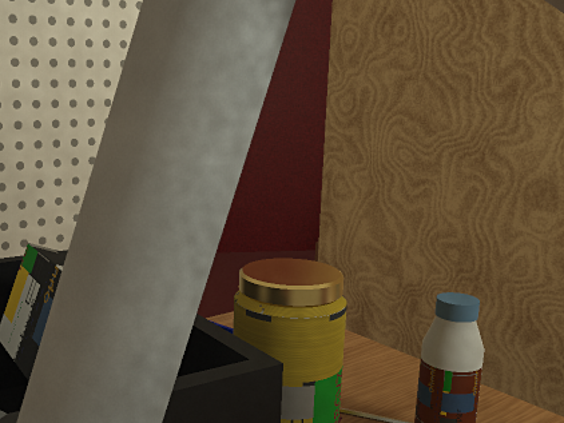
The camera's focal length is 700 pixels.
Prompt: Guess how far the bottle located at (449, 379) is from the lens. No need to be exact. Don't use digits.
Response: Twenty-one inches

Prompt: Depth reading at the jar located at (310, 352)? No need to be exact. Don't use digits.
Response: Eighteen inches

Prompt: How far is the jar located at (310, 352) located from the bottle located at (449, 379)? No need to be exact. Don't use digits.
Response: Five inches

